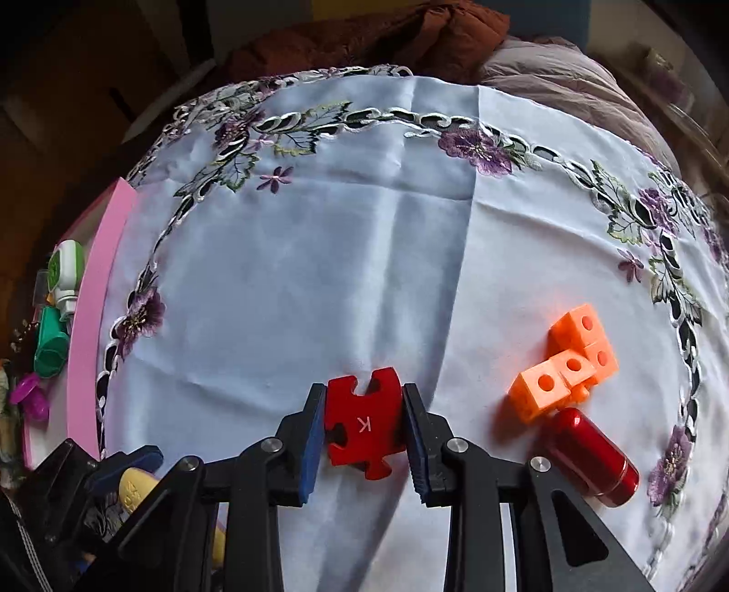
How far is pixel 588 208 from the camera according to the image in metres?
0.145

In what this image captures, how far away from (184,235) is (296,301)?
11.0 cm

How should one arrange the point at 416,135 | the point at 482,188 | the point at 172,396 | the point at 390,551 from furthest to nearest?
the point at 416,135
the point at 482,188
the point at 172,396
the point at 390,551

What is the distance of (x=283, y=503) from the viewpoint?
0.065m

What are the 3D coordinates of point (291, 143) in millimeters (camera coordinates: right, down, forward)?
(-58, -142, 188)

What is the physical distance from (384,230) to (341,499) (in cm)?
14.0

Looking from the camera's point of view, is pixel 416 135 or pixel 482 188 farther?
pixel 416 135

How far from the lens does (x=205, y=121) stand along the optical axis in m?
0.235

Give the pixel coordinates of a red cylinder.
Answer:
(592,456)

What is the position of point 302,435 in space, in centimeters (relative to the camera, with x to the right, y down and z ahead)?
(-1.9, 3.7, 8.3)

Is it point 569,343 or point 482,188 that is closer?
point 569,343

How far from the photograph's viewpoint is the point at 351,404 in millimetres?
110

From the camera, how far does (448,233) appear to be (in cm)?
14.7

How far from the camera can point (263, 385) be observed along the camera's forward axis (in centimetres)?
12.9

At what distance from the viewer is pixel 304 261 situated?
15.0 centimetres

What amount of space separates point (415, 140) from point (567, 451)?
8.54 inches

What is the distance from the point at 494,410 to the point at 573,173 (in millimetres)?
199

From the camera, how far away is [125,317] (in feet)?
0.513
